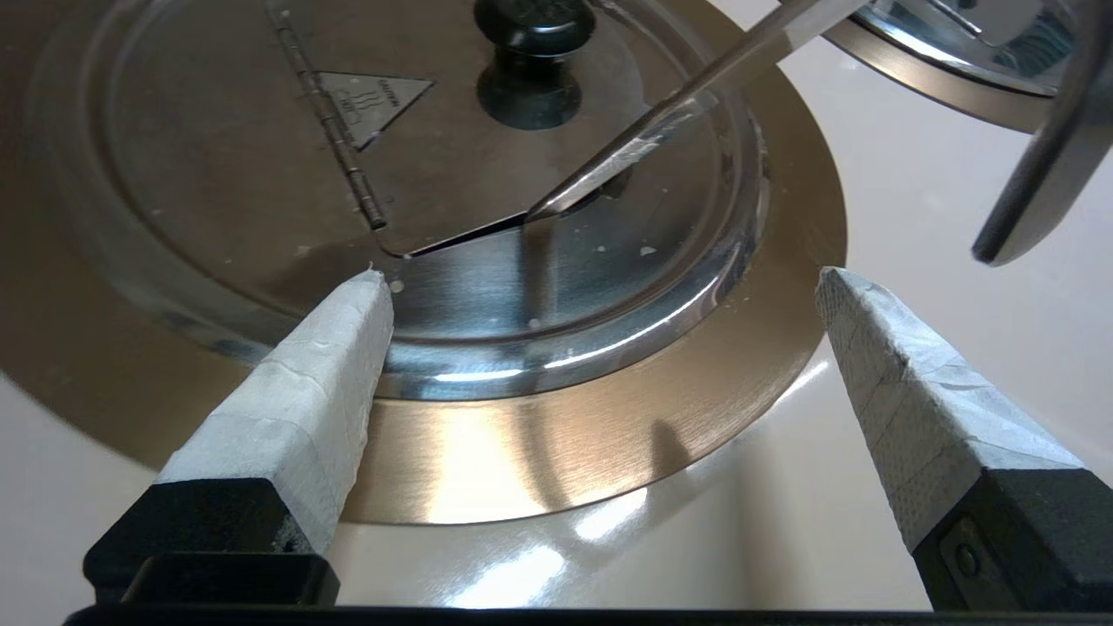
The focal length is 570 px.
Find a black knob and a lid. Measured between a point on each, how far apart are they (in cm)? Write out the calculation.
Black knob: at (543, 29), depth ≈ 18.6 cm
Lid: at (291, 137), depth ≈ 17.8 cm
Gap in the image plane ≈ 8.8 cm
Depth gap = 18.6 − 17.8 = 0.8 cm
Total distance = √(gap in the image plane² + depth gap²) = √(8.8² + 0.8²) = 8.8 cm
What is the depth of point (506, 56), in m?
0.20
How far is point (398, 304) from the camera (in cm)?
15.4
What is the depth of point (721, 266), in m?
0.18
